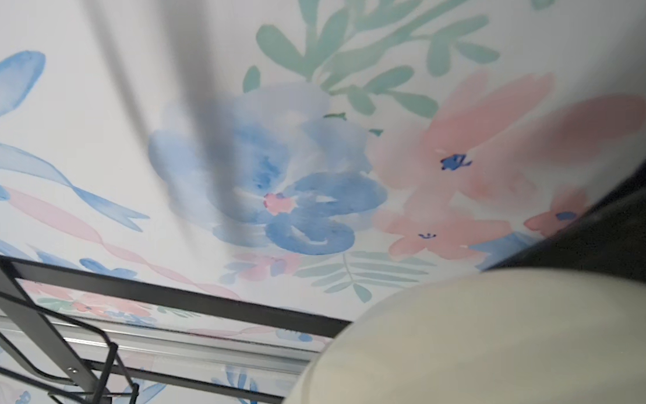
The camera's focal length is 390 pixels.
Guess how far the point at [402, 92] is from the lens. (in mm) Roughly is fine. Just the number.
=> 169
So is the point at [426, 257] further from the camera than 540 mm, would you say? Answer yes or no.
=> no
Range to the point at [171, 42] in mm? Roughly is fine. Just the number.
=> 156
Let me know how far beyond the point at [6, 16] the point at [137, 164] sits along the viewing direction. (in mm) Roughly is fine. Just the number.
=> 72
